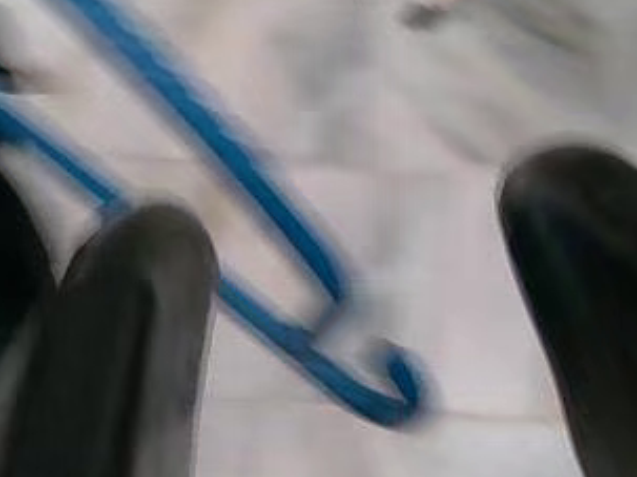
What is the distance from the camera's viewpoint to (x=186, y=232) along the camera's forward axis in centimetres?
9.2

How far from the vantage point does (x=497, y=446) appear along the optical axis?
880 mm

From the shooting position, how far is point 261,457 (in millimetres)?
831

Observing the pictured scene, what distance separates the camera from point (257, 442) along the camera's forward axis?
0.84m

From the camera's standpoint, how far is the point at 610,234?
7.9 centimetres

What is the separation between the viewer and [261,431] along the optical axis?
841mm
